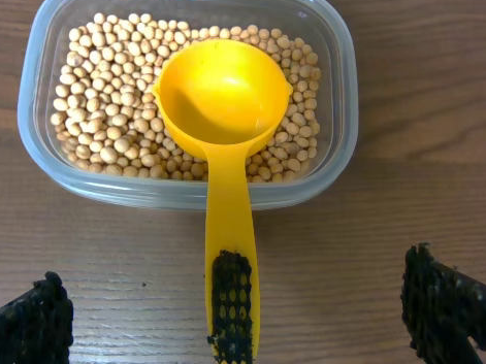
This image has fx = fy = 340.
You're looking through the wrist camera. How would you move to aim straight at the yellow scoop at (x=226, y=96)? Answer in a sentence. You'd go 0.1 centimeters to the right and 3.4 centimeters up.
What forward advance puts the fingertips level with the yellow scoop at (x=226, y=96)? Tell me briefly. 11.8 centimeters along the approach axis.
